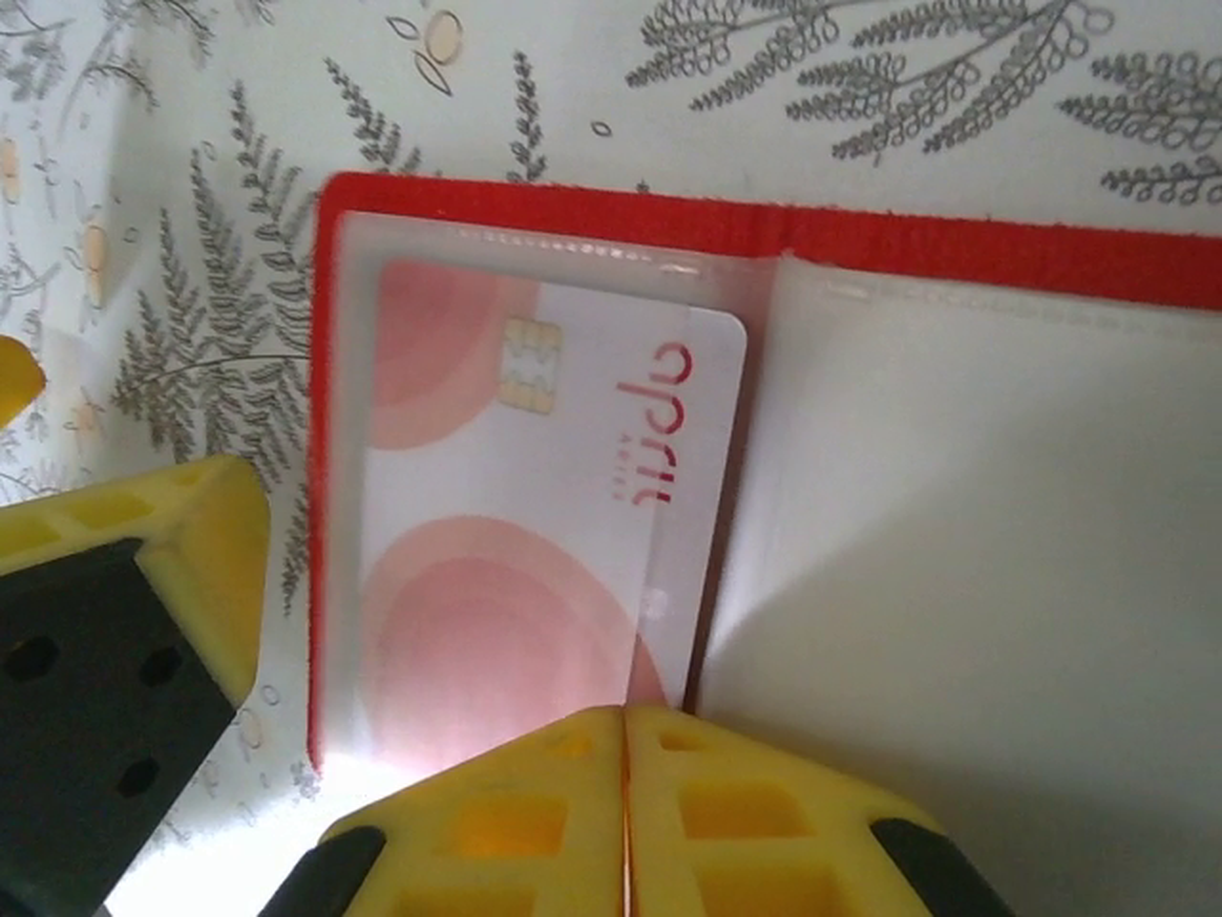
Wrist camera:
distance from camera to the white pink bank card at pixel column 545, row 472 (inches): 4.0
